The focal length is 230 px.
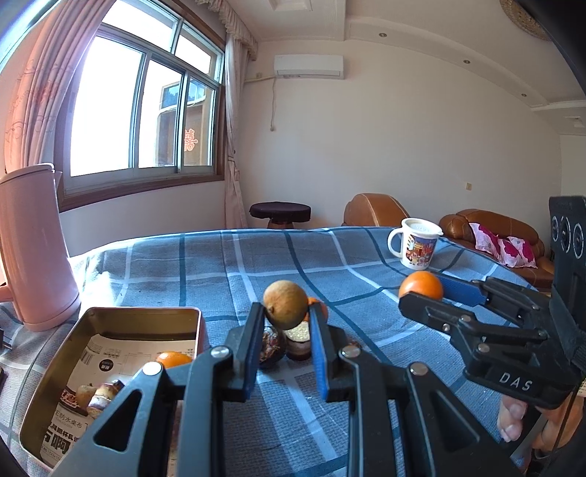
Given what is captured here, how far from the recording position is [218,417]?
4.8 cm

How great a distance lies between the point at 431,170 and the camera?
2243 millimetres

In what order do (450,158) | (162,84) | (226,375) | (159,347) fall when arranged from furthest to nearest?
(450,158) → (162,84) → (159,347) → (226,375)

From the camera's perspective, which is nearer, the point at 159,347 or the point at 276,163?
the point at 159,347

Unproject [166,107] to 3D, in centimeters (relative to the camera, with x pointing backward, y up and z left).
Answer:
(-134.5, 104.7, 97.5)

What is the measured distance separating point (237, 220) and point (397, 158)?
1954 mm

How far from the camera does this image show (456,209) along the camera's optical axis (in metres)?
2.309

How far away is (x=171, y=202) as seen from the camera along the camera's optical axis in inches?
59.34

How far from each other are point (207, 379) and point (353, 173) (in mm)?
2589

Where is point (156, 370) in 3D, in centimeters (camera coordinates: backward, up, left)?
(-5.9, -4.6, 4.8)

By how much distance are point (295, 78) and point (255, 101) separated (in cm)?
55.9

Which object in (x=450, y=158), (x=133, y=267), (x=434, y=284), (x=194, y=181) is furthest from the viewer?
(x=450, y=158)

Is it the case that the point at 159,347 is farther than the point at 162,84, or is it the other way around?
the point at 162,84

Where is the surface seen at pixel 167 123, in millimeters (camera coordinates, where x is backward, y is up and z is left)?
(-1421, 932, 978)

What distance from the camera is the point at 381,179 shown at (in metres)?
2.387

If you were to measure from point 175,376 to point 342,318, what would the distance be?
252mm

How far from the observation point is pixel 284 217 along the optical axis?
211.0 cm

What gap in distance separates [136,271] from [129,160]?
1.241 m

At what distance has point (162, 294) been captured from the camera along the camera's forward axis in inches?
11.68

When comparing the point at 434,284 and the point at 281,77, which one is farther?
the point at 281,77

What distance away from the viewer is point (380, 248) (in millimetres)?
509

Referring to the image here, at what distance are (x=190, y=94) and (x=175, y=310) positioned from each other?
2135 mm

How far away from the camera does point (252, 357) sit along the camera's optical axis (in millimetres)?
77
